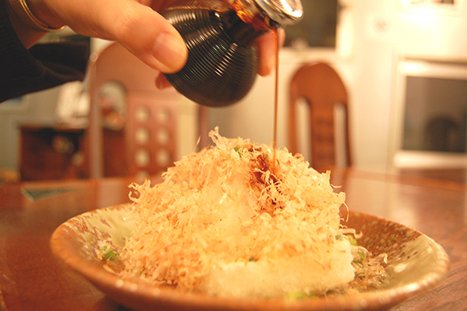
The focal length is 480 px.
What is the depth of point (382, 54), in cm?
326.1
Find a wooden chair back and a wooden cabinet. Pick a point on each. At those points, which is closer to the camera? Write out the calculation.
Wooden chair back: pixel (320, 113), depth ≈ 210.5 cm
Wooden cabinet: pixel (53, 152), depth ≈ 352.1 cm
Comparison: 210.5 < 352.1
Closer: wooden chair back
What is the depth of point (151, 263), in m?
0.564
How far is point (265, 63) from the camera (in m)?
0.902
